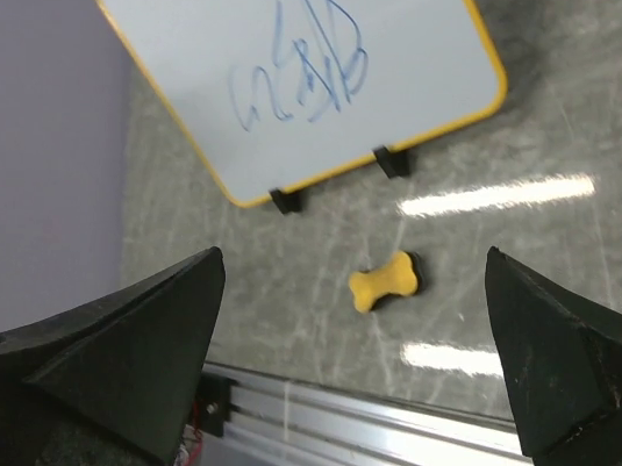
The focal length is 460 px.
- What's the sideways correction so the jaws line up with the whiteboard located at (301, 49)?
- 5.4cm to the left, more or less.
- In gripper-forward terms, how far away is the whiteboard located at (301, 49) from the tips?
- I'd say 26.6cm.
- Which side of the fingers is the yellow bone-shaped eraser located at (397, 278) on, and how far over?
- Best guess: 2.9cm to the right.
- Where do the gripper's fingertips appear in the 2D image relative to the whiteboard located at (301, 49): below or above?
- The gripper's fingertips appear below the whiteboard located at (301, 49) in the 2D image.
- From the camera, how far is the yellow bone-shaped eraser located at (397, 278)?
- The depth is 39.2cm.
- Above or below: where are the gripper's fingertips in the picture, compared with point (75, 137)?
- In the picture, the gripper's fingertips are below point (75, 137).
